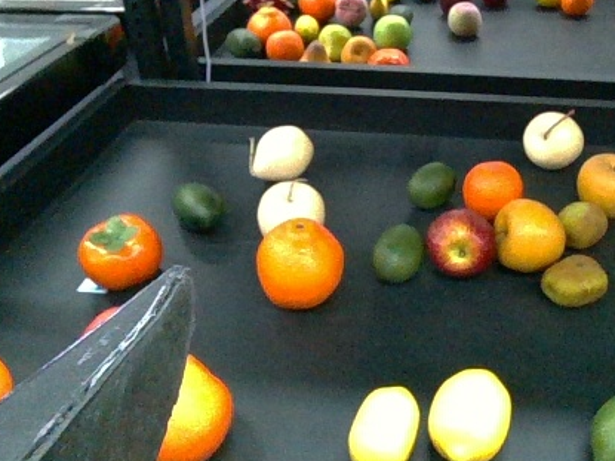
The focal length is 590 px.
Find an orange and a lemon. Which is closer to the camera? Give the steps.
Orange: pixel (300, 263), depth ≈ 62.8 cm
Lemon: pixel (471, 418), depth ≈ 49.8 cm
Compare the depths: 49.8 < 62.8
Closer: lemon
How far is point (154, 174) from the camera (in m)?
0.919
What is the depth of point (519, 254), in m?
0.698
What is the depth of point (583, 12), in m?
1.594
